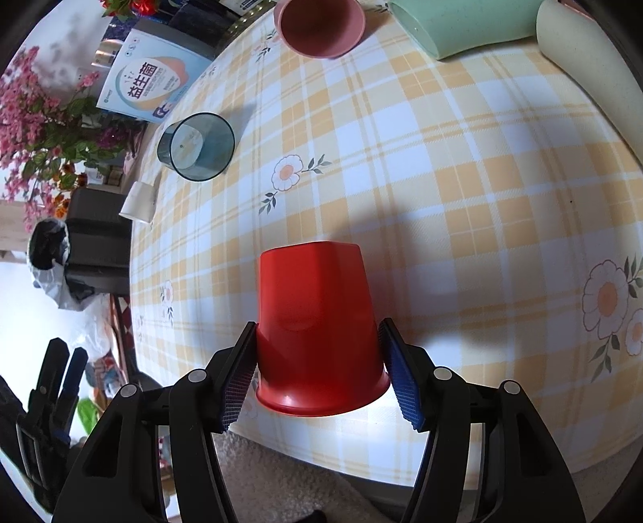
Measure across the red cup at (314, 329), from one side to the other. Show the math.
Physical size ≈ 4.9 cm
Edges: (257, 339), (374, 319)
Apparent size = sqrt((374 - 257)^2 + (339 - 319)^2) = 119 px
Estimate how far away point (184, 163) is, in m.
0.19
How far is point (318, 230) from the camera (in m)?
0.16
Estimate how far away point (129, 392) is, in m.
0.06
